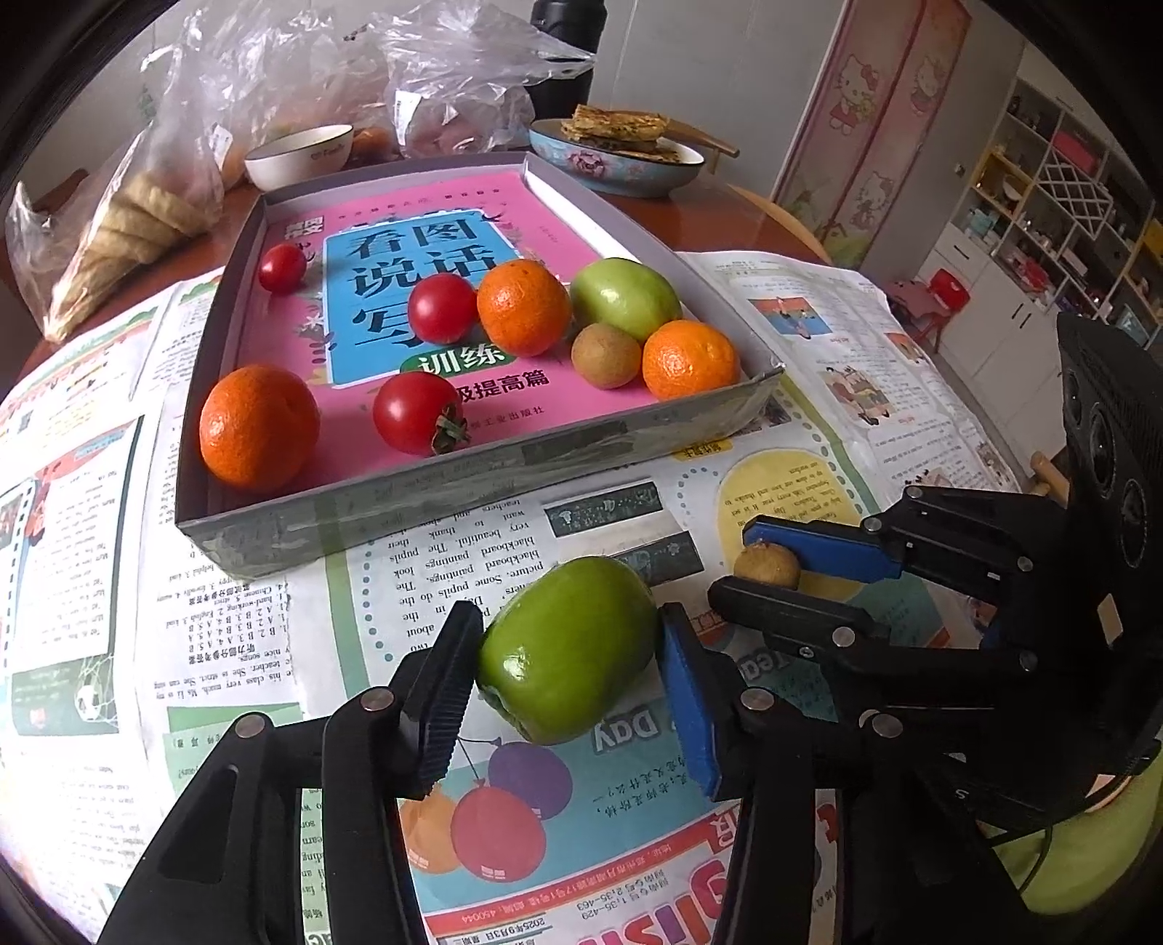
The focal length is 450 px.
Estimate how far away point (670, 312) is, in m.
0.17
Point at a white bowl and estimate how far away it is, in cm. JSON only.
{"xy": [312, 152], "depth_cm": 25.6}
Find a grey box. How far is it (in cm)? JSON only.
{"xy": [268, 536], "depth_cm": 11.0}
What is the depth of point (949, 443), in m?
0.24
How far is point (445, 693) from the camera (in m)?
0.08
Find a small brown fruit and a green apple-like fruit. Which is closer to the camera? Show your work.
Small brown fruit: at (608, 359), depth ≈ 16.6 cm
Green apple-like fruit: at (571, 637), depth ≈ 9.4 cm
Compare the depths: 9.4 < 16.6
Closer to the camera: green apple-like fruit
